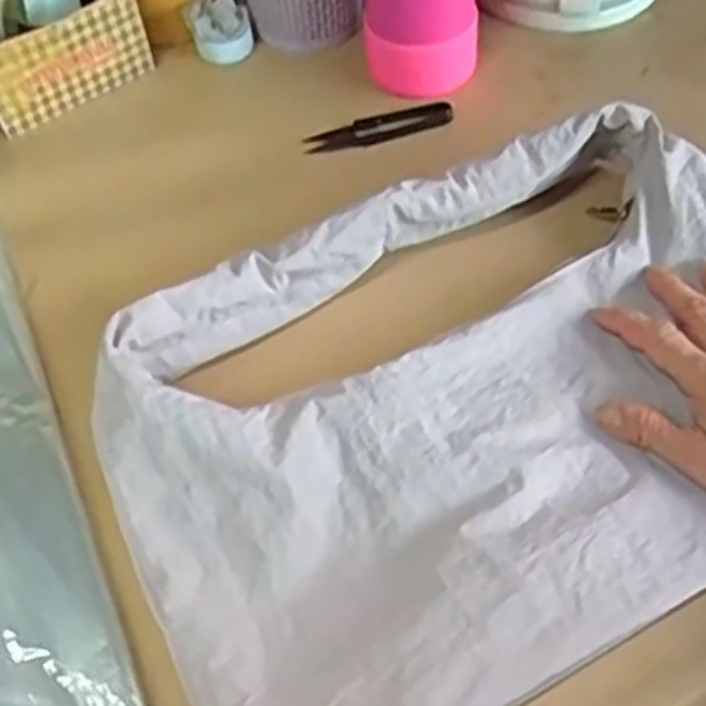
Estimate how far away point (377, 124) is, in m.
0.627
